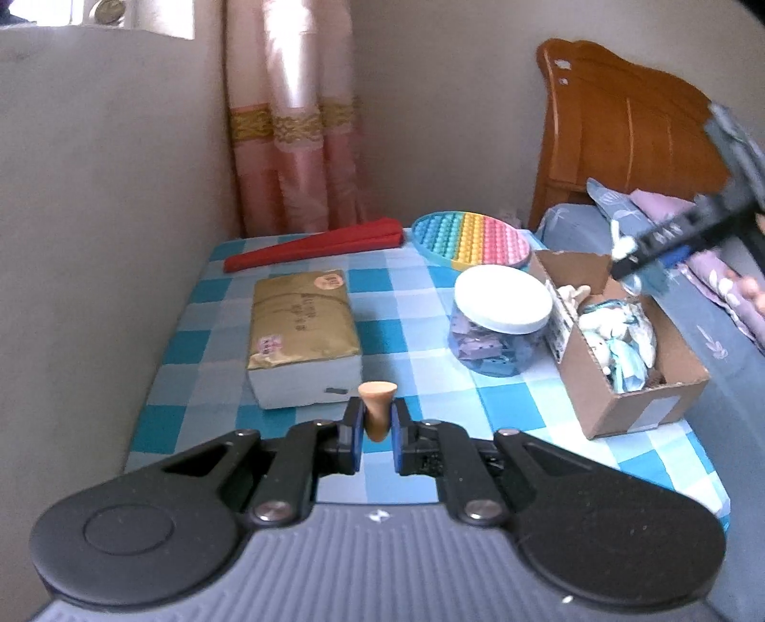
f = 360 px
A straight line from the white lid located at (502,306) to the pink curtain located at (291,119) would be 17.9 inches long.
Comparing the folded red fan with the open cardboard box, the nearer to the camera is the open cardboard box.
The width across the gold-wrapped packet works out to 3.6 inches.
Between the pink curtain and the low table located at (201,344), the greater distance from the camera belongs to the pink curtain.
